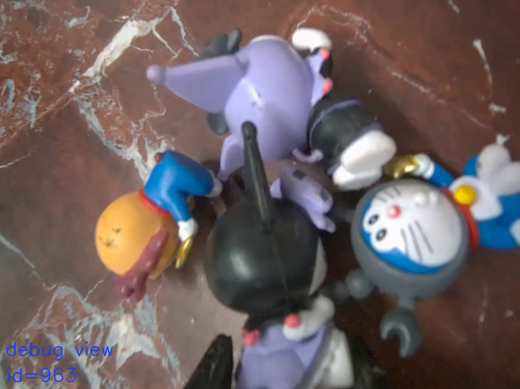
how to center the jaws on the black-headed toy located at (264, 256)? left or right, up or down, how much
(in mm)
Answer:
4 to the left / 34 up
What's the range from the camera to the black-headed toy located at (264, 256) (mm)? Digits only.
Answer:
79
